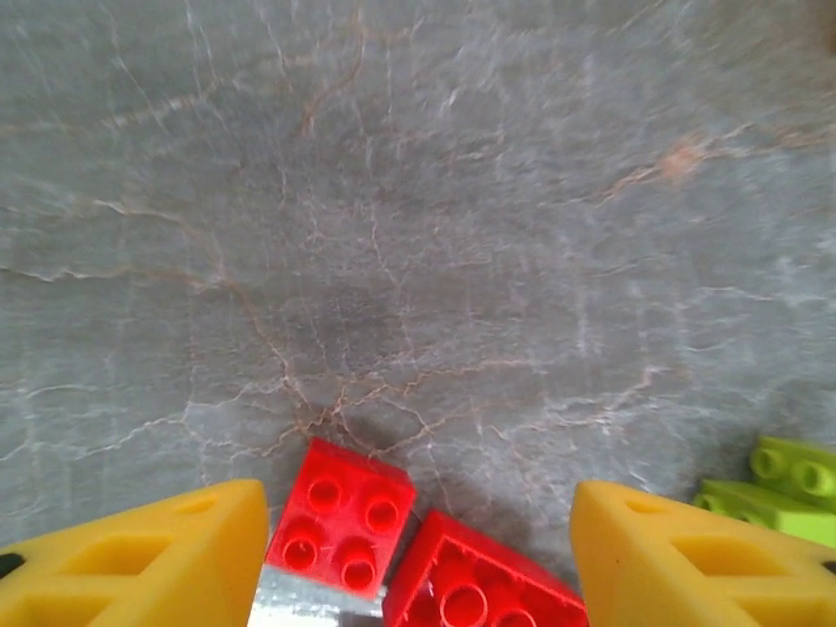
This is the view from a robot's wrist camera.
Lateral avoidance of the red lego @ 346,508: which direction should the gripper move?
right

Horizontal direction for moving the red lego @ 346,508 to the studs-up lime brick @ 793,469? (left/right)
right

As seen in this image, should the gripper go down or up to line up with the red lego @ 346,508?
down

